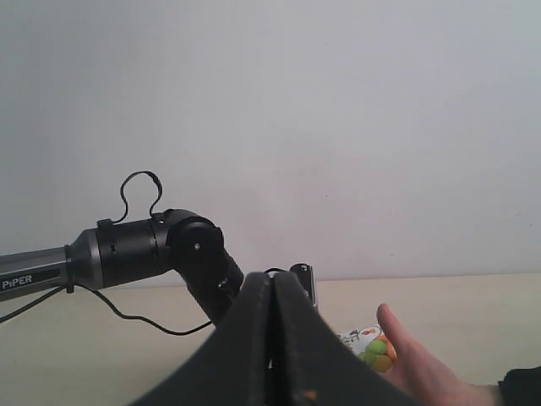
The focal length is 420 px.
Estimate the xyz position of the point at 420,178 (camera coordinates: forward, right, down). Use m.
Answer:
(0.677, 0.245, -0.013)

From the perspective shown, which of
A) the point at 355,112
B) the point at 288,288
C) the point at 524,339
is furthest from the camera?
the point at 355,112

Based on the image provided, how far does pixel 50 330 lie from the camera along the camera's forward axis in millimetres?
750

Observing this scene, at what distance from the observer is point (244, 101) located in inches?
27.41

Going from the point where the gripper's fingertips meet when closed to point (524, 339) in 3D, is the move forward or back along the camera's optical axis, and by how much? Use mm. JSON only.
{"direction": "forward", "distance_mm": 408}

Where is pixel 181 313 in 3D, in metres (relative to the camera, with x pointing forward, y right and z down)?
(0.752, -0.158, 0.227)

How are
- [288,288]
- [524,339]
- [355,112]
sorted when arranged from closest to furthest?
[288,288], [524,339], [355,112]

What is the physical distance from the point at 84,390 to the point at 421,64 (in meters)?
0.663

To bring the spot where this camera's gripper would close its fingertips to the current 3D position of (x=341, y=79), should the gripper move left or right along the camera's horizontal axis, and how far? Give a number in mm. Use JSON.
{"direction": "right", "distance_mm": 112}

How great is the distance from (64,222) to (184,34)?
450 millimetres

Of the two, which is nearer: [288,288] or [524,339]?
[288,288]

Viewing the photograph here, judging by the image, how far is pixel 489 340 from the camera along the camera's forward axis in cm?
53.9

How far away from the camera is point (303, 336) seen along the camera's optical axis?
8.3 centimetres

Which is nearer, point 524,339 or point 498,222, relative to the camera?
point 524,339

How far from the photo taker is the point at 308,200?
2.405 ft

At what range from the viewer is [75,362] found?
63.7 cm

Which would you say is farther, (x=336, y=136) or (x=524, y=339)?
(x=336, y=136)

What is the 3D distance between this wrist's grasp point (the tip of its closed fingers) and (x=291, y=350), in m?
0.043

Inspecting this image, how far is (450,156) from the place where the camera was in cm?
65.5

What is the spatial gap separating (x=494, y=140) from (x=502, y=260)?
0.200 metres

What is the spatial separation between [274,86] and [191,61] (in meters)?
0.144

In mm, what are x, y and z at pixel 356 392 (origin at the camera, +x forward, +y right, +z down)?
(64, 13, 31)

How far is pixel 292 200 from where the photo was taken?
0.740m

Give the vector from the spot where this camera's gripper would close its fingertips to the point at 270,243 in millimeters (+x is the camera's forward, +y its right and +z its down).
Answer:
(659, 2, 71)

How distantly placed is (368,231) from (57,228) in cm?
61.1

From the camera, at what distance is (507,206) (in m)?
0.657

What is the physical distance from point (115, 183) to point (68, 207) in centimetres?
12.1
